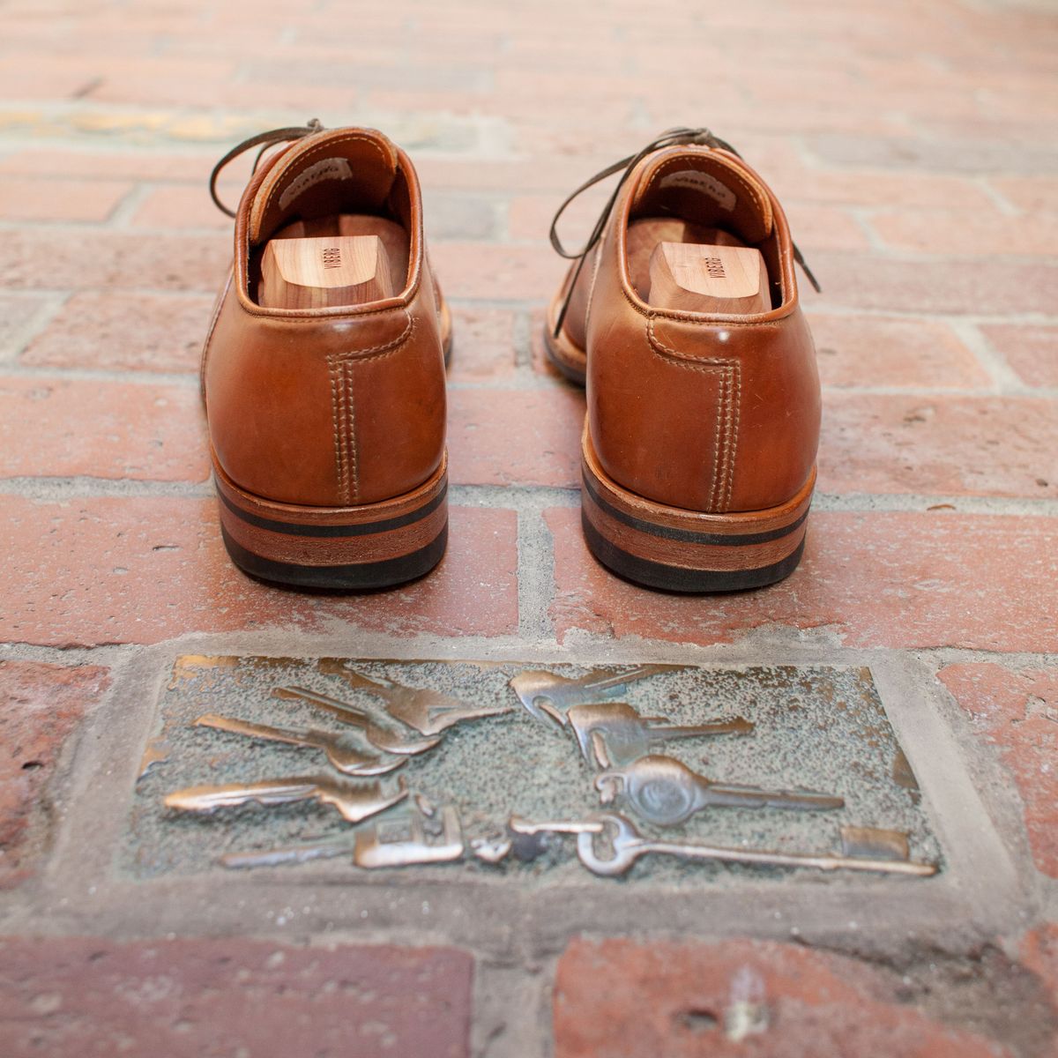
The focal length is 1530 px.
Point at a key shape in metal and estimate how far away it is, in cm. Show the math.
Pixel: (761, 857)
Edges: (577, 841), (935, 869)
Apparent size = √((935 - 577)² + (869 - 841)²) = 359 px
Actual size ≈ 9.1 cm
Depth = focal length · actual size / apparent size = 1530 · 9.1 / 359 = 38.8 cm
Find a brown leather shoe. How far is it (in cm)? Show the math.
Pixel: (329, 369)
Edges: (316, 122), (332, 585)
Apparent size = √((332 - 316)² + (585 - 122)²) = 463 px
Actual size ≈ 13.7 cm
Depth = focal length · actual size / apparent size = 1530 · 13.7 / 463 = 45.3 cm
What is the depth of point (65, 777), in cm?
40.2
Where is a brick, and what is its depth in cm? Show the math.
Pixel: (878, 189)
Edges: (774, 184), (990, 199)
Apparent size = √((990 - 774)² + (199 - 184)²) = 217 px
Actual size ≈ 11.5 cm
Depth = focal length · actual size / apparent size = 1530 · 11.5 / 217 = 81.1 cm
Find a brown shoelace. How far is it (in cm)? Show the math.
Pixel: (608, 208)
Edges: (551, 244), (737, 152)
Apparent size = √((737 - 551)² + (244 - 152)²) = 208 px
Actual size ≈ 7.1 cm
Depth = focal length · actual size / apparent size = 1530 · 7.1 / 208 = 52.2 cm
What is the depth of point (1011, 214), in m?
0.781
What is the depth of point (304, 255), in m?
0.466
